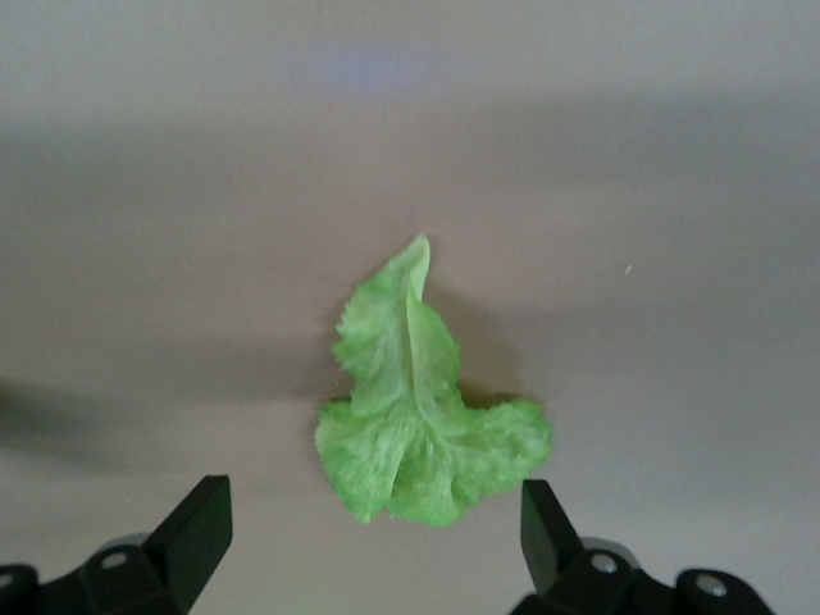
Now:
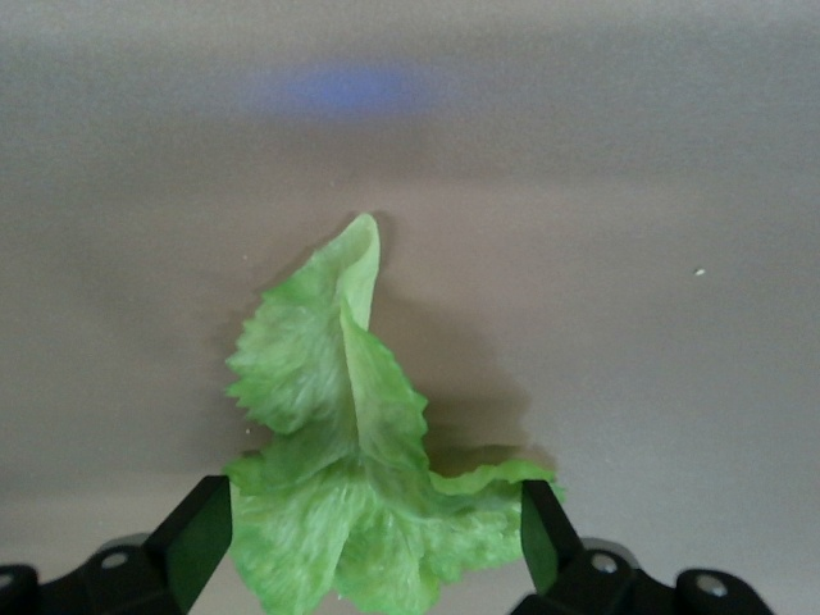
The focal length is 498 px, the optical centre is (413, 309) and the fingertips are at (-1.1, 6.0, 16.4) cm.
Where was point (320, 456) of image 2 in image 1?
[388, 396]
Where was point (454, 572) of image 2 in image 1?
[475, 495]
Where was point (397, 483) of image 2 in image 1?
[439, 412]
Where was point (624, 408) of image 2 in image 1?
[590, 365]
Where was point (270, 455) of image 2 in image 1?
[355, 394]
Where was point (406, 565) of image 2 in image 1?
[442, 481]
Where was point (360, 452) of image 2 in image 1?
[414, 392]
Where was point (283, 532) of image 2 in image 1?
[362, 449]
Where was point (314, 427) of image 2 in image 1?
[385, 374]
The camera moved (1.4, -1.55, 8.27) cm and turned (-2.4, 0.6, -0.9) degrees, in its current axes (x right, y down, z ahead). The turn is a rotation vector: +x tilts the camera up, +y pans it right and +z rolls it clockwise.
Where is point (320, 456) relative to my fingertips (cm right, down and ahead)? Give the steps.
Same point in image 1: (388, 396)
Lens distortion: small
Without the rotation = (388, 396) rotated by (2.4, -0.6, 0.9) degrees = (382, 374)
Shift in y = 374 - 456 = -82 px
Pixels from centre = 374 - 309 = 65 px
Depth = (focal length · move down - pixels from centre · move ahead) / shift = (498 · (-1.55) - 65 · 8.27) / (-82) = (-771.9 - 537.55) / (-82) = -1309.45 / (-82) = 16.0 cm
Right of the camera = (x - centre x) · depth / focal length = (320 - 413) · 16.0 / 498 = -3.0 cm
Down from the camera = (y - centre y) · depth / focal length = (456 - 309) · 16.0 / 498 = 4.7 cm
Offset = (right, down, depth) - fingertips = (-3.0, 4.7, 16.0) - (-1.1, 6.0, 16.4) = (-1.9, -1.3, -0.4) cm
Is that point where the fingertips would close? maybe
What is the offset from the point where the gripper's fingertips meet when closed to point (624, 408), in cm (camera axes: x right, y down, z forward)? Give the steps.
Same point in image 1: (590, 365)
Lens distortion: small
Without the rotation = (590, 365) rotated by (2.4, -0.6, 0.9) degrees = (583, 347)
Shift in y = 347 - 408 = -61 px
Pixels from centre = 347 - 309 = 38 px
Depth = (focal length · move down - pixels from centre · move ahead) / shift = (498 · (-1.55) - 38 · 8.27) / (-61) = (-771.9 - 314.26) / (-61) = -1086.16 / (-61) = 17.8 cm
Right of the camera = (x - centre x) · depth / focal length = (624 - 413) · 17.8 / 498 = 7.5 cm
Down from the camera = (y - centre y) · depth / focal length = (408 - 309) · 17.8 / 498 = 3.5 cm
Offset = (right, down, depth) - fingertips = (7.5, 3.5, 17.8) - (-1.1, 6.0, 16.4) = (8.6, -2.5, 1.4) cm
Is that point where the fingertips would close? no
